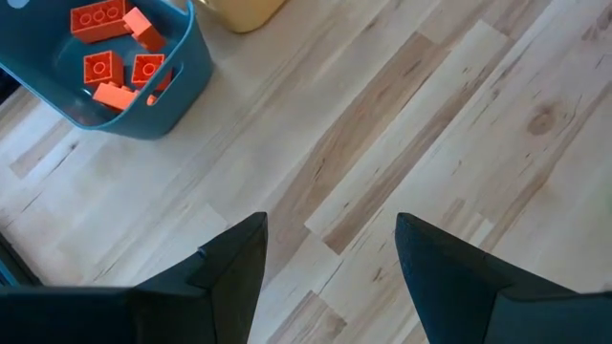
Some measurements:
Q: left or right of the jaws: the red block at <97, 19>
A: left
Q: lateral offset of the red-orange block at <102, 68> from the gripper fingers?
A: 23.6 centimeters to the left
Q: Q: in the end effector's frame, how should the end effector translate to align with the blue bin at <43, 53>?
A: 31.3 centimeters to the left / 6.7 centimeters up
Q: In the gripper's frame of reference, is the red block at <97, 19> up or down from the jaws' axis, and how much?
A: 10.2 centimeters up
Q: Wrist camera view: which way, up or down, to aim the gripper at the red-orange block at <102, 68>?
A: up
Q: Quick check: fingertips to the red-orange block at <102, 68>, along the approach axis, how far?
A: 25.7 centimeters
